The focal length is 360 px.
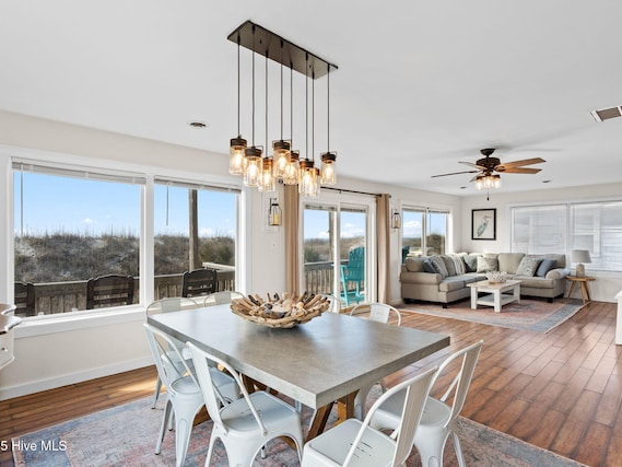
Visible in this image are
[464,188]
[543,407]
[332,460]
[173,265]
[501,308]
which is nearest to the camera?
[332,460]

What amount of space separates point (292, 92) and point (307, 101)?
0.19m

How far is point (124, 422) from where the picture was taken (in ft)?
8.82

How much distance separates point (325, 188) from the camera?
6.00 meters

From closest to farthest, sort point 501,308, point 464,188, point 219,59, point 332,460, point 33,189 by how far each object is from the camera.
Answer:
point 332,460 → point 219,59 → point 33,189 → point 501,308 → point 464,188

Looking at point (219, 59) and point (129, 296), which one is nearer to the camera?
point (219, 59)

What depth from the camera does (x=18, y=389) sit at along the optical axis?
10.3 ft

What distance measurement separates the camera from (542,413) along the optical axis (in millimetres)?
2773

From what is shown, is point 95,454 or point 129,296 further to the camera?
point 129,296

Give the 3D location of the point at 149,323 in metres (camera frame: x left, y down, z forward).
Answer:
(1.23, 0.68, 2.79)

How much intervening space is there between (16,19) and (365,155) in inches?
143

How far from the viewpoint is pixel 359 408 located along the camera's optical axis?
231cm

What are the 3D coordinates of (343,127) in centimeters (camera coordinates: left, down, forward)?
(-32, -104, 356)

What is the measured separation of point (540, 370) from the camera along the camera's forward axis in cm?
368

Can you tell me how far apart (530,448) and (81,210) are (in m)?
4.27

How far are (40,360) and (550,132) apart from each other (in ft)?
17.5

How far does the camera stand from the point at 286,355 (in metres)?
1.86

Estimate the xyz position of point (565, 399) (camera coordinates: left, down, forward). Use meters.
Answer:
(-2.13, 1.39, 3.01)

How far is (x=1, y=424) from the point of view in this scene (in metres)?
2.71

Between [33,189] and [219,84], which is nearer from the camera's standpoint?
[219,84]

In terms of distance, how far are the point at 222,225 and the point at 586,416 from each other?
4045mm

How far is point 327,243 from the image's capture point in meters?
6.25

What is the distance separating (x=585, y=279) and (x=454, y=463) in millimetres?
6581
